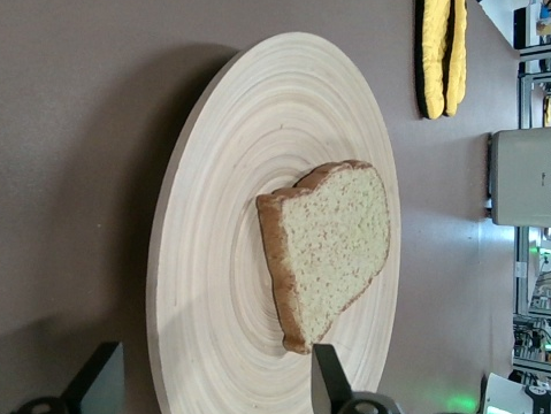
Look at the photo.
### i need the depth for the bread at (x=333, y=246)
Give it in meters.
0.337 meters

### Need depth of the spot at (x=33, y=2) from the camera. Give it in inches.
6.9 inches

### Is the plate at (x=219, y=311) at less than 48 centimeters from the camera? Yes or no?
yes

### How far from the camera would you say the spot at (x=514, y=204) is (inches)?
46.2 inches

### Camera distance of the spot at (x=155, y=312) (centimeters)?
18.1 centimeters

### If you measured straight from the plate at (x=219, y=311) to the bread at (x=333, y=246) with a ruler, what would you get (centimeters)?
11.5 centimeters

